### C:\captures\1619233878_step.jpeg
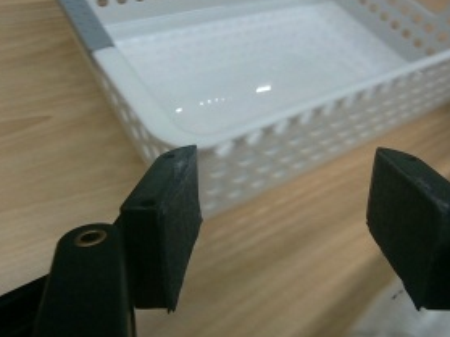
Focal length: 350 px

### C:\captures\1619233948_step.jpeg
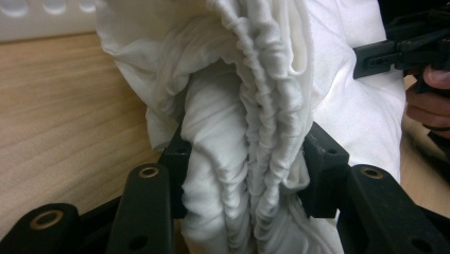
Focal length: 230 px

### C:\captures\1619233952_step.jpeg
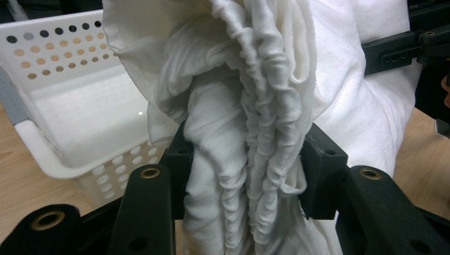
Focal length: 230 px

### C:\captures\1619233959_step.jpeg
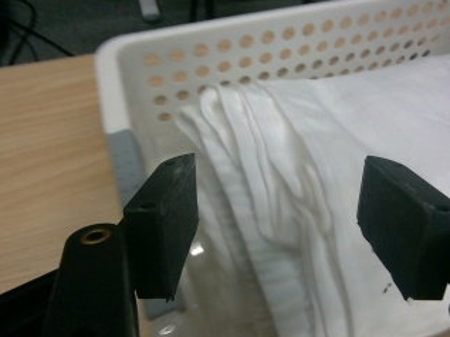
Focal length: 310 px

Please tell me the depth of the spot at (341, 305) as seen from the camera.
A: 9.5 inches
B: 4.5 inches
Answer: B
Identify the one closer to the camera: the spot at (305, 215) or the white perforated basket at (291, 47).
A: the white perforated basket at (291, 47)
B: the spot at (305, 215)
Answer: B
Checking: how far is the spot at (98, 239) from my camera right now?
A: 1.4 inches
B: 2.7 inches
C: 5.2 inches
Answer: B
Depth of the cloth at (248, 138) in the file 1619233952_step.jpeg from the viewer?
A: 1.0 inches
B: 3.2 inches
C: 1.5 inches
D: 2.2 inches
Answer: B
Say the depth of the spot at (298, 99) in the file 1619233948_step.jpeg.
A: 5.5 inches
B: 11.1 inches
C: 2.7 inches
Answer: C
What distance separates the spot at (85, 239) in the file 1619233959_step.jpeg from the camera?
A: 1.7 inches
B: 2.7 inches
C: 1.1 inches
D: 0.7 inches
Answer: B
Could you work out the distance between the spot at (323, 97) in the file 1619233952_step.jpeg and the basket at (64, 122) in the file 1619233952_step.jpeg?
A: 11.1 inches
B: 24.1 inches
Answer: A
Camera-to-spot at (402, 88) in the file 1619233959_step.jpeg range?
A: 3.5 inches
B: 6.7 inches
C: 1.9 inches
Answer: B
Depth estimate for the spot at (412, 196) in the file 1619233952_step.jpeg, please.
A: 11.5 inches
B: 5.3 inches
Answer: A
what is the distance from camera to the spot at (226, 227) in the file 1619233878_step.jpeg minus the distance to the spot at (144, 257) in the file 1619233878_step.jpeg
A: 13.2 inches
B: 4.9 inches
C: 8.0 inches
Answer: B
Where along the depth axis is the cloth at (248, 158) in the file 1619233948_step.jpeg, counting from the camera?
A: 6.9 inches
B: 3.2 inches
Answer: B
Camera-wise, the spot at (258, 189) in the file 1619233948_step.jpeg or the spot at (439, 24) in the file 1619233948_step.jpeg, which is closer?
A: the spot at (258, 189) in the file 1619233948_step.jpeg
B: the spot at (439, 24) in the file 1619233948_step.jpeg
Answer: A
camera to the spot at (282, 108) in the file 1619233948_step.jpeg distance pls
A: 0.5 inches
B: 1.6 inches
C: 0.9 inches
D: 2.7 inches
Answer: D
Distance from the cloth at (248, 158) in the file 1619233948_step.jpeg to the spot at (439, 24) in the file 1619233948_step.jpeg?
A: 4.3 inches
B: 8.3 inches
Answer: B
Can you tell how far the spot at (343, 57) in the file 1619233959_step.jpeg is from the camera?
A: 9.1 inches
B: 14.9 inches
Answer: A
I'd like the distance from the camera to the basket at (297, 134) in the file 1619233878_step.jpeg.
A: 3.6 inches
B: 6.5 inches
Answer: B
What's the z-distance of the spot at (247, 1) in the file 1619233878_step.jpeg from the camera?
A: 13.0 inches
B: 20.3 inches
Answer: A
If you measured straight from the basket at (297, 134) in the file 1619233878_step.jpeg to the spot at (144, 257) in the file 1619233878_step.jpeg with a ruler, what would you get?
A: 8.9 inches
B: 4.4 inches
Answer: B
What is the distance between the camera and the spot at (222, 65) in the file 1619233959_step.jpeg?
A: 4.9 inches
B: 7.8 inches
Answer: B
